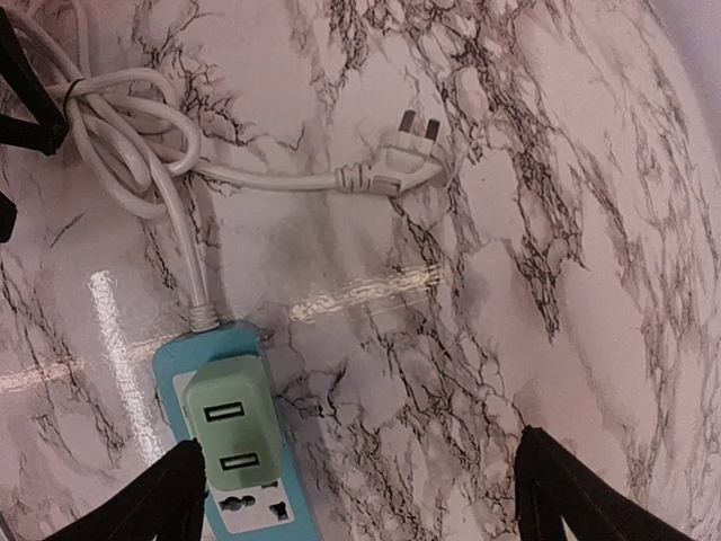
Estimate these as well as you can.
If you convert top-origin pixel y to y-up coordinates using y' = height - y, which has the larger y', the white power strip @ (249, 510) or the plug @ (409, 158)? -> the plug
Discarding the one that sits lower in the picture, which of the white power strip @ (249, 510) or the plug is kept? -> the plug
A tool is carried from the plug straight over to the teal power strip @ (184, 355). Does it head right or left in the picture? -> left
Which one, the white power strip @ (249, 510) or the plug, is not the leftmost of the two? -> the plug
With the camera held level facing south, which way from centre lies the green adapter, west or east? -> east
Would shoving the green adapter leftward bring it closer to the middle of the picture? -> no
